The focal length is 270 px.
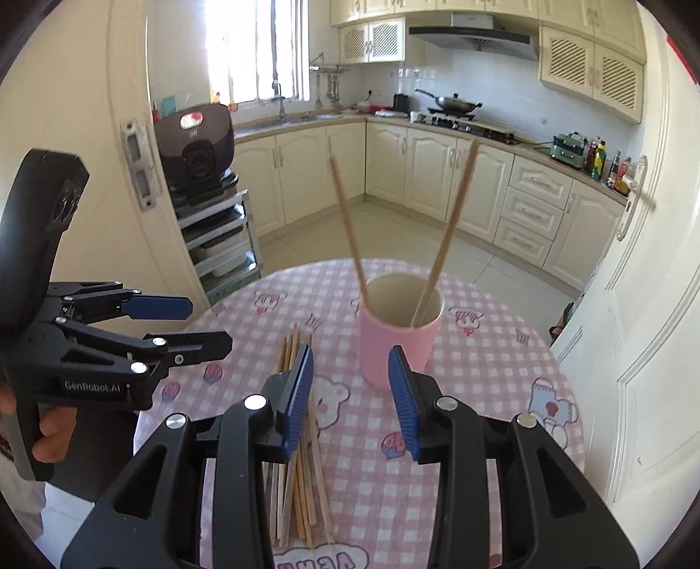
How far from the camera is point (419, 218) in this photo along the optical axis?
202.5cm

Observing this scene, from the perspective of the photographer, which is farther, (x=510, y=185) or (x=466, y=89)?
(x=466, y=89)

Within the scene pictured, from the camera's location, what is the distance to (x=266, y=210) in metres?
1.65

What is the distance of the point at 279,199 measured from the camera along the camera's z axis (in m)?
1.69

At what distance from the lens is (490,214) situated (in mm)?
1589

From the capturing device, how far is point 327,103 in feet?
6.94

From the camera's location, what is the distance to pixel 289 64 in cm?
172.7

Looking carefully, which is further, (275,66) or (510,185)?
(275,66)

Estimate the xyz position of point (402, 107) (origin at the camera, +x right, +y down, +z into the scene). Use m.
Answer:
(0.468, -1.582, 1.999)

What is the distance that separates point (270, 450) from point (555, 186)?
5.741 ft

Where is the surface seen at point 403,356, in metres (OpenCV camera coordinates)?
(0.022, 0.030, 0.109)

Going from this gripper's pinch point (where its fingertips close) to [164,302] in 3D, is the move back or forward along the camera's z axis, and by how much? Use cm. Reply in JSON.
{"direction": "forward", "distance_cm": 3.7}

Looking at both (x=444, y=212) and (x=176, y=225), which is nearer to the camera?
(x=176, y=225)

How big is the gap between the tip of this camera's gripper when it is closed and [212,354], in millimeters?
79

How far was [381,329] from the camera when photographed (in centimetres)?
21.9

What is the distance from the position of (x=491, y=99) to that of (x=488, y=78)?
180mm

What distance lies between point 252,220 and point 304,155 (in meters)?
0.97

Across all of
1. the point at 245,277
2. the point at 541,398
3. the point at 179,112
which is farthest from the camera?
the point at 245,277

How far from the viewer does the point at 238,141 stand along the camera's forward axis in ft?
4.17

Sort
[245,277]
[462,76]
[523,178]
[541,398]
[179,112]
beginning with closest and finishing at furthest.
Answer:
[541,398], [179,112], [245,277], [523,178], [462,76]

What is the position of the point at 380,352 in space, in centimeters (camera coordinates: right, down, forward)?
(2.8, 6.2, 24.1)

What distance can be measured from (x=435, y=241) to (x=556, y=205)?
88.6 cm

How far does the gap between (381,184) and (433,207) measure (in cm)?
50.0

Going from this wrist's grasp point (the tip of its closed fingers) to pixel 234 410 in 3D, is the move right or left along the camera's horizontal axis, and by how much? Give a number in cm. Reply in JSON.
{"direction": "left", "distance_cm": 3.6}

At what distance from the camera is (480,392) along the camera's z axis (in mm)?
270

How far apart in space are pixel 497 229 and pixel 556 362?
157.1cm

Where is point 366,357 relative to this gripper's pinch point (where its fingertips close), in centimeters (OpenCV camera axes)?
(1.6, 3.7, 13.6)
